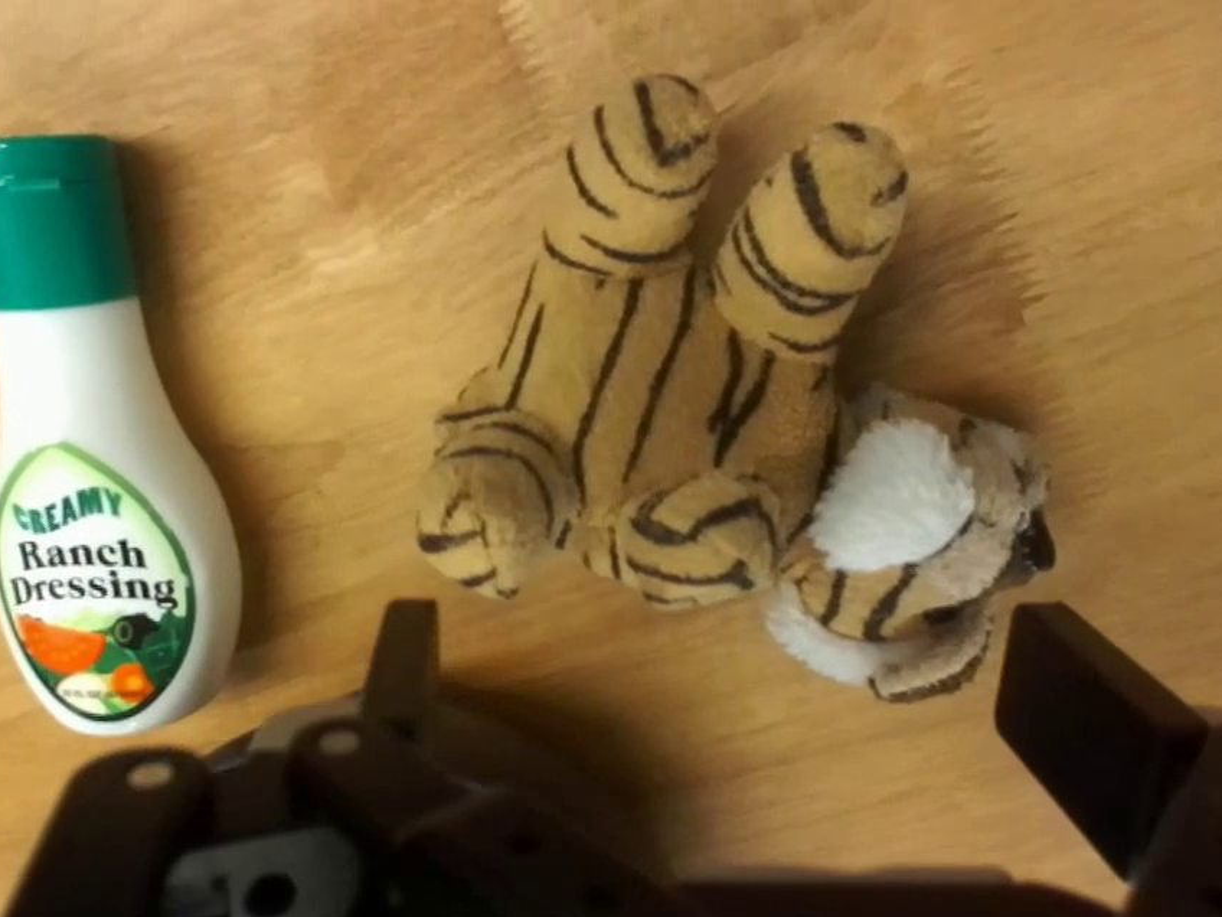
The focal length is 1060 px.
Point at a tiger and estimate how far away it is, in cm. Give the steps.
Position in the image: (640, 427)
Opposite edges: (516, 311), (836, 408)
Span in pixels = sqrt((836 - 516)^2 + (408 - 311)^2) = 334 px
True span ≈ 6.9 cm
Depth = focal length * true span / span in pixels = 1060 * 6.9 / 334 = 21.9 cm
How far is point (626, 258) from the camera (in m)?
0.21
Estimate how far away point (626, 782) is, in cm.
29.9
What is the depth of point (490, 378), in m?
0.22
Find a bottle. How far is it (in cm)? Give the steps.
Position in the image: (108, 531)
Opposite edges: (12, 139), (150, 727)
Span in pixels = sqrt((150 - 12)^2 + (727 - 139)^2) = 604 px
True span ≈ 14.4 cm
Depth = focal length * true span / span in pixels = 1060 * 14.4 / 604 = 25.3 cm
